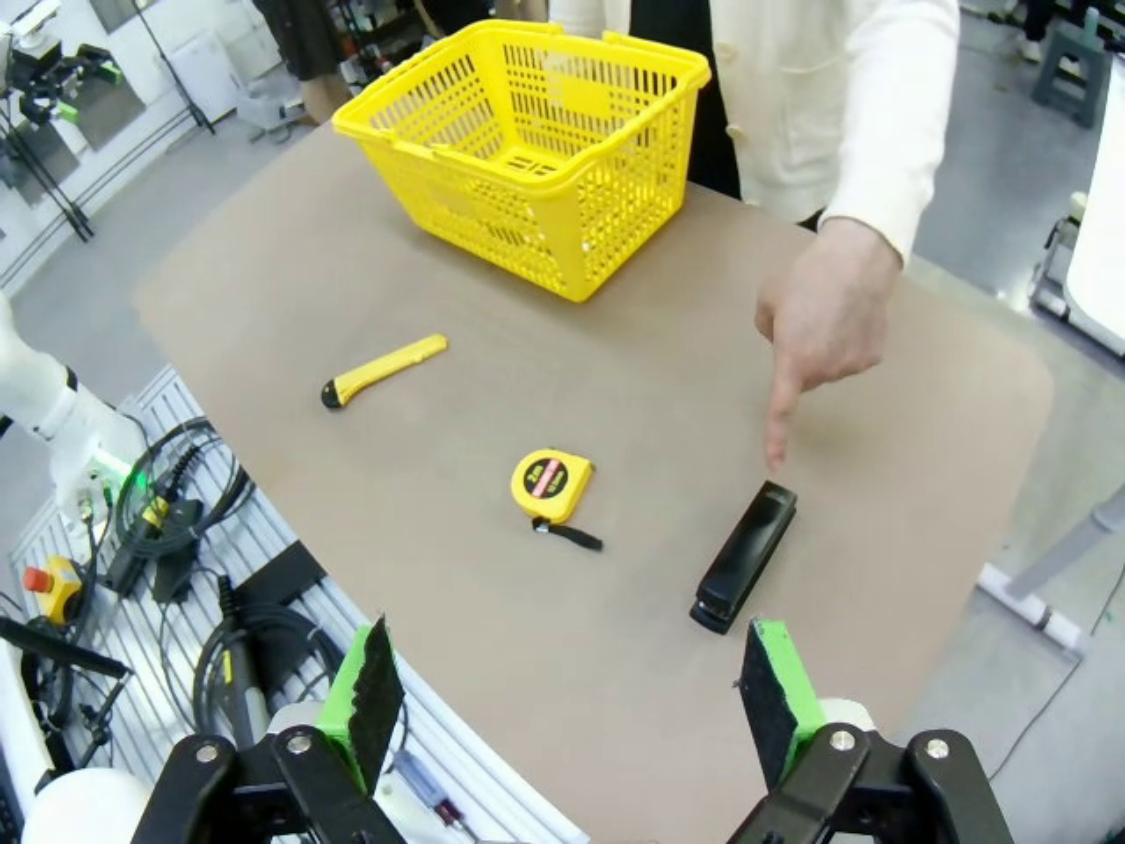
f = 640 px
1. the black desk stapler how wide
35 millimetres
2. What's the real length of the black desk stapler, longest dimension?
119 millimetres
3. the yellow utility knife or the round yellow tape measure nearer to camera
the round yellow tape measure
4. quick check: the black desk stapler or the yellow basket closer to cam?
the black desk stapler
